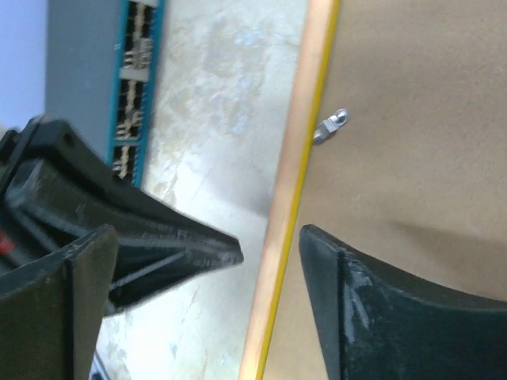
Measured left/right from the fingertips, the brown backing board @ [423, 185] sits 9 cm to the right.
